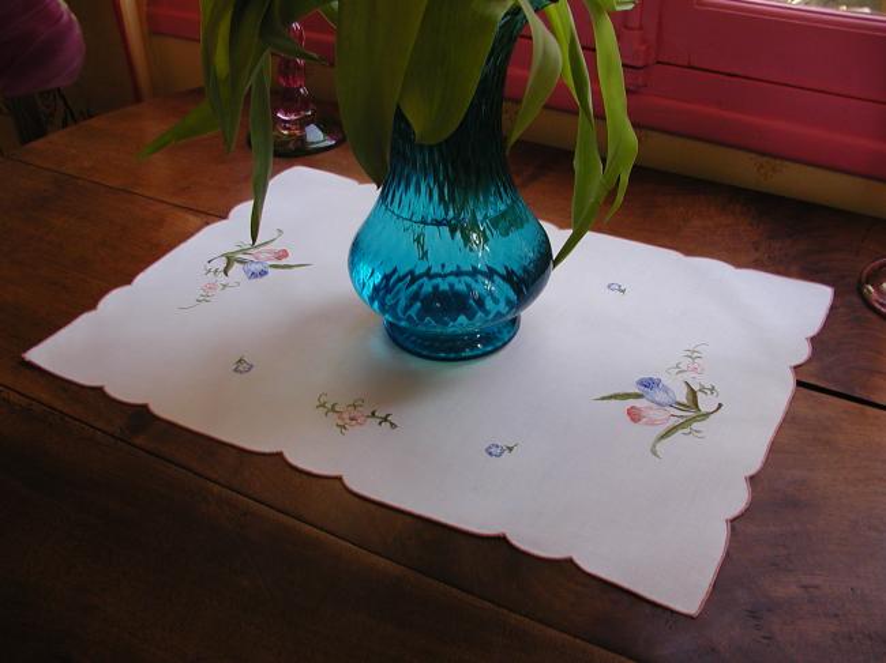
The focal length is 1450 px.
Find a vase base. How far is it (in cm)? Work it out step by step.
Position in the image: (453, 341)
Endpoints: (394, 342), (513, 336)
Apparent span = sqrt((513 - 394)^2 + (342 - 336)^2) = 119 px
Real span: about 7.3 cm
Depth = focal length * real span / apparent span = 1450 * 7.3 / 119 = 88.9 cm
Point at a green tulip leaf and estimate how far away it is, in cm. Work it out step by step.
Position in the image: (261, 140)
Endpoints: (254, 243), (265, 53)
Apparent span = sqrt((265 - 254)^2 + (243 - 53)^2) = 190 px
Real span: about 10.4 cm
Depth = focal length * real span / apparent span = 1450 * 10.4 / 190 = 79.4 cm
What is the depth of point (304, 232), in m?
1.03
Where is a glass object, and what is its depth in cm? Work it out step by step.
Position in the image: (299, 110)
Endpoints: (289, 26), (307, 153)
Apparent span = sqrt((307 - 289)^2 + (153 - 26)^2) = 128 px
Real span: about 10.3 cm
Depth = focal length * real span / apparent span = 1450 * 10.3 / 128 = 116.7 cm
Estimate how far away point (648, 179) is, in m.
1.11
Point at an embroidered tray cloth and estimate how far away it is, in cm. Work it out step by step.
Position in the image: (490, 429)
Endpoints: (75, 320), (773, 434)
Apparent span = sqrt((773 - 75)^2 + (434 - 320)^2) = 707 px
Real span: about 42.4 cm
Depth = focal length * real span / apparent span = 1450 * 42.4 / 707 = 87.0 cm
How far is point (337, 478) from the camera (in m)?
0.81
